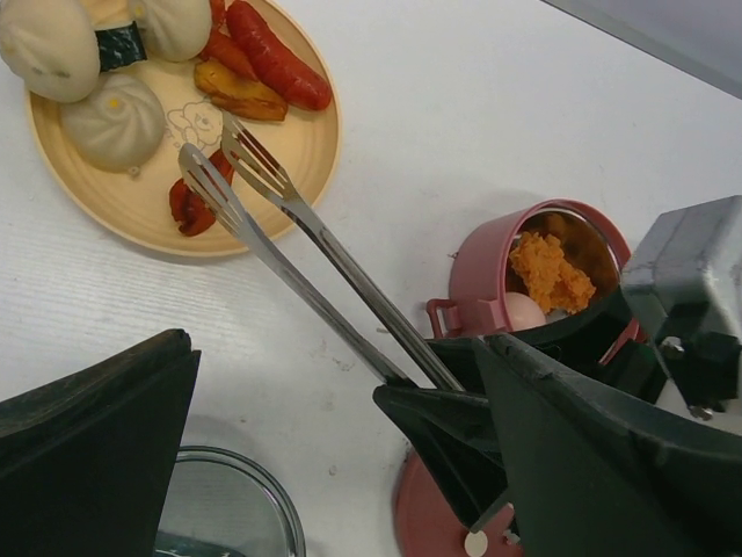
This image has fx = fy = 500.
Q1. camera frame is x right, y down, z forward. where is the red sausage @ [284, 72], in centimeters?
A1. (-4.9, -14.8, 34.9)

